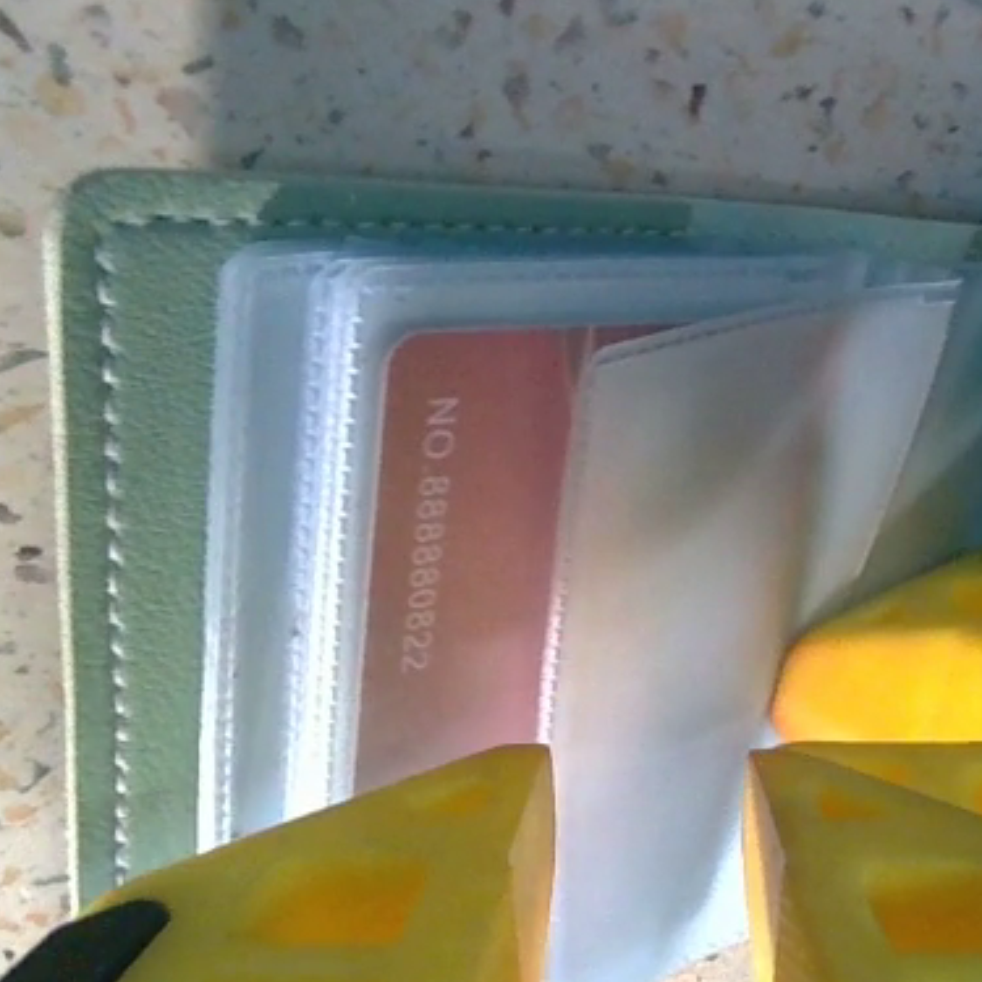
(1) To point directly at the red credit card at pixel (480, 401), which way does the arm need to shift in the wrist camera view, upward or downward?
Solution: Up.
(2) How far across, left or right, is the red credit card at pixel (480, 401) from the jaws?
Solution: 0.6 inches to the left.
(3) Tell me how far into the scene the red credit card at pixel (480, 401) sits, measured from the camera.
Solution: 3.6 inches.
